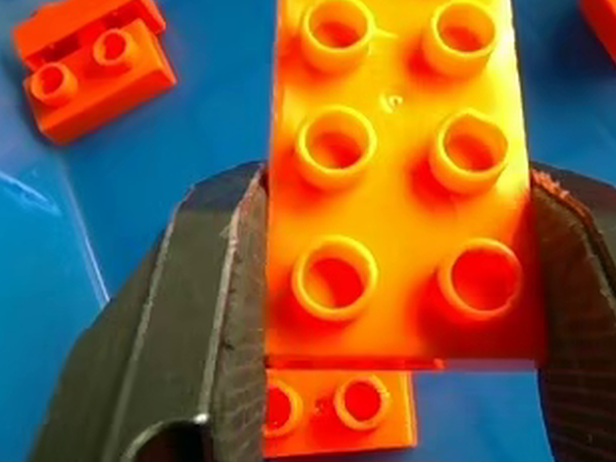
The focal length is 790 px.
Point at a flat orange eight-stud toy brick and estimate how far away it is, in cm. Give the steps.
Pixel: (401, 128)
Edges: (272, 137), (525, 137)
Size in pixels = 525 − 272 = 253 px
Actual size ≈ 3.0 cm
Distance = focal length × actual size / size in pixels = 790 × 3.0 / 253 = 9.4 cm
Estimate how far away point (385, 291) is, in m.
0.09
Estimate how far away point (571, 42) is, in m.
0.17
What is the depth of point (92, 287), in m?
0.17
